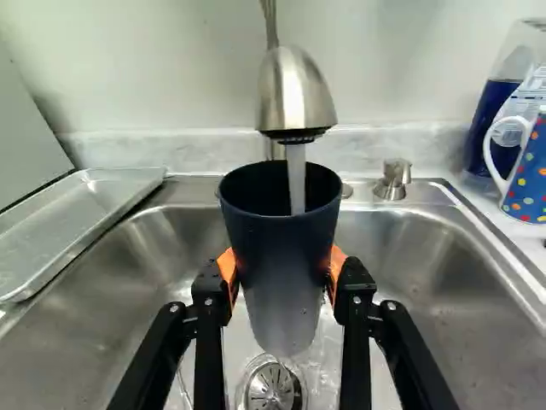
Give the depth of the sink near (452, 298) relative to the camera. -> Close to 29.4 cm.
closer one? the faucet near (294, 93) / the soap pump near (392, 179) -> Pretty sure it's the faucet.
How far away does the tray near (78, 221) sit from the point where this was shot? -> Estimated at 35.8 cm.
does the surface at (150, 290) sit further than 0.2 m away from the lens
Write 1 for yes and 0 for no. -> 1
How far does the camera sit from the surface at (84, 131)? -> Estimated at 47.0 cm.
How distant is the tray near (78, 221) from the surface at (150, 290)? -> Just about 17.7 cm.
